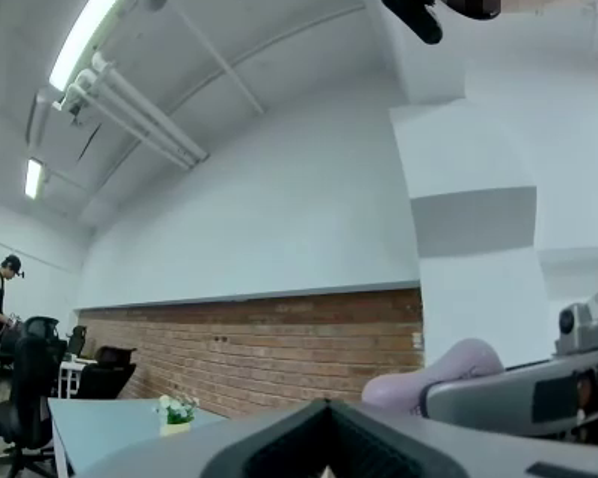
> Which is the more faraway one, the soap at (444, 369) or the point at (416, 224)?
That would be the point at (416, 224).
> How far is the point at (178, 229) from me, looking through this camera in metres? Round it.
1.8 meters from the camera.
> Checking: how far is the point at (476, 411) from the point at (178, 229) in metres? Round it.
About 2.0 meters, straight-line.
> If I'm looking through this camera, how far away is the point at (283, 87) in metres? Round it.
I'd say 1.8 meters.
> Work out how far the point at (346, 321) is from the camera's viewpoint. Use metres. Round it.
0.9 meters from the camera.
> What's the distance from my viewpoint to the point at (148, 162) in metres? Round it.
The depth is 2.5 meters.
